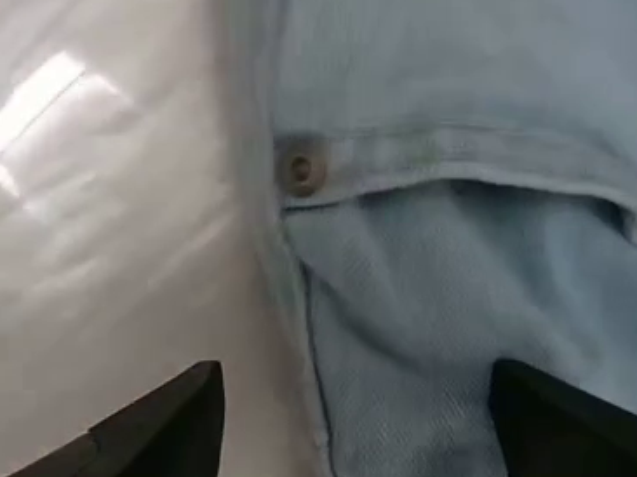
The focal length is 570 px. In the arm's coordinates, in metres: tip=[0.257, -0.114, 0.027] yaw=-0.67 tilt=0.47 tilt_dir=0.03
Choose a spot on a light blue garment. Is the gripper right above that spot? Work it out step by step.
Light blue garment: pixel (576, 129)
Where the gripper would land: (351, 385)
Gap right in the picture ≈ 0.047 m
Gap up in the picture ≈ 0.052 m
Picture right, in the arm's axes = (cos(yaw), sin(yaw)) = (cos(-0.67), sin(-0.67)) = (0.784, -0.621)
Picture up, in the arm's axes = (-sin(yaw), cos(yaw)) = (0.621, 0.784)
Move = gap right × picture right + gap up × picture up = 0.047 × (0.784, -0.621) + 0.052 × (0.621, 0.784) = (0.069, 0.012) m
New position = tip + move = (0.257, -0.114) + (0.069, 0.012) = (0.326, -0.102) m
Distance to move = √(0.069² + 0.012²) = 0.070 m
Lined up (within 0.02 m)? 0.070 ≥ 0.02, so no
